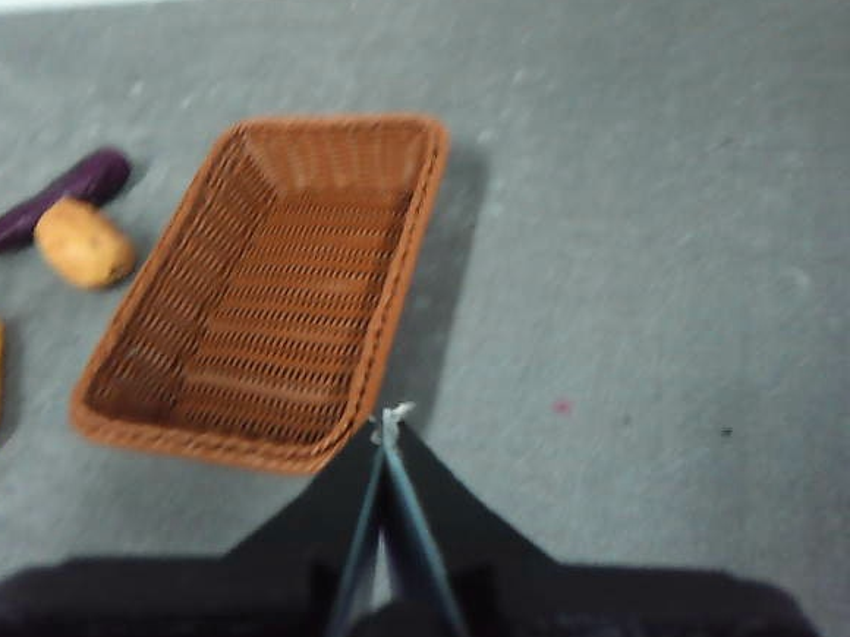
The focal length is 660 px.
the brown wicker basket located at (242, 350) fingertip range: 34.8 cm.
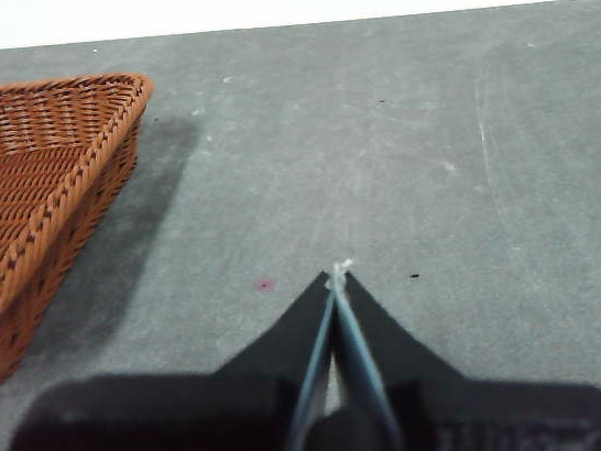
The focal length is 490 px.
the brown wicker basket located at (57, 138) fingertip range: 37.7 cm.
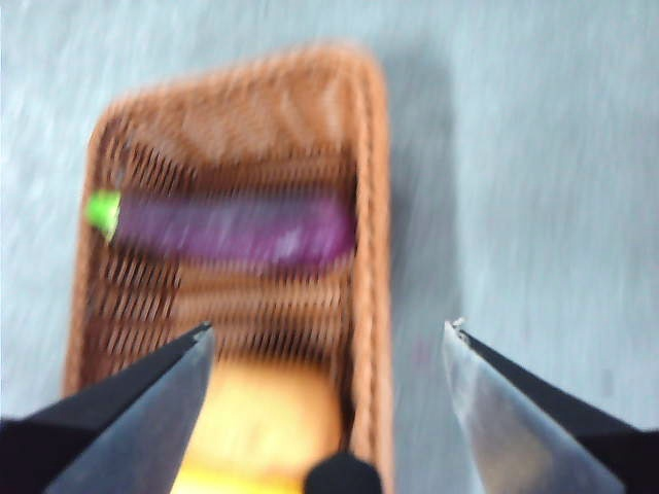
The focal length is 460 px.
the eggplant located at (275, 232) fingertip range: 9.4 cm.
